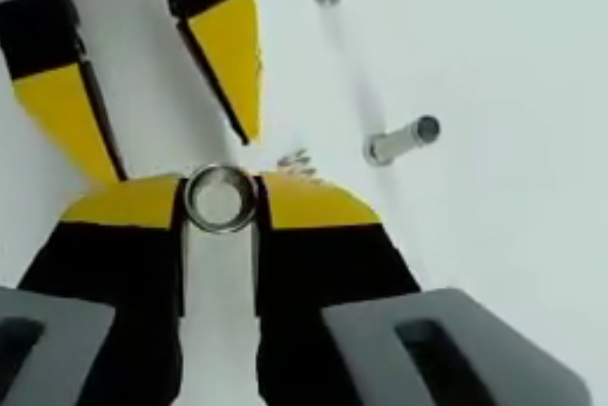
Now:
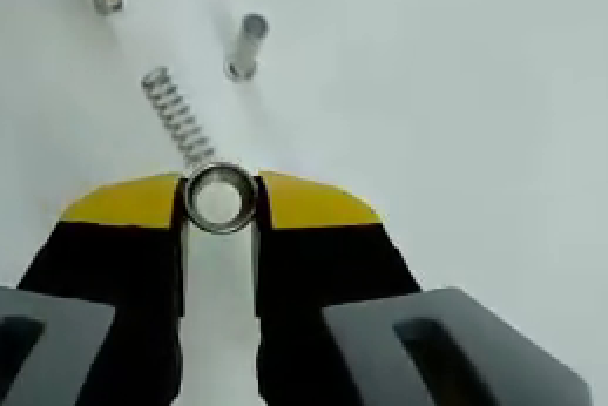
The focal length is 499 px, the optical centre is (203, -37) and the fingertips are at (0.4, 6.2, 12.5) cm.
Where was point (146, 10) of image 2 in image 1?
[286, 76]
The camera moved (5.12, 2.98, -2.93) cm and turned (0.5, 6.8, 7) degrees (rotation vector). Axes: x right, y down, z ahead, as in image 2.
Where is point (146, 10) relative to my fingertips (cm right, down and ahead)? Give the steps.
Match in image 1: (286, 76)
Lens distortion: small
Without the rotation = (286, 76) rotated by (-0.5, -6.8, -7) degrees = (239, 72)
Shift in x = 239 - 146 = 93 px
Pixels from centre = 239 - 203 = 36 px
Depth = (focal length * move right - pixels from centre * move ahead) / shift = (499 * 5.12 - 36 * (-2.93)) / 93 = (2554.88 - (-105.48)) / 93 = 2660.36 / 93 = 28.6 cm
Right of the camera = (x - centre x) * depth / focal length = (146 - 203) * 28.6 / 499 = -3.3 cm
Down from the camera = (y - centre y) * depth / focal length = (10 - (-37)) * 28.6 / 499 = 2.7 cm
Offset = (right, down, depth) - fingertips = (-3.3, 2.7, 28.6) - (0.4, 6.2, 12.5) = (-3.7, -3.5, 16.1) cm
Between the fingers? no
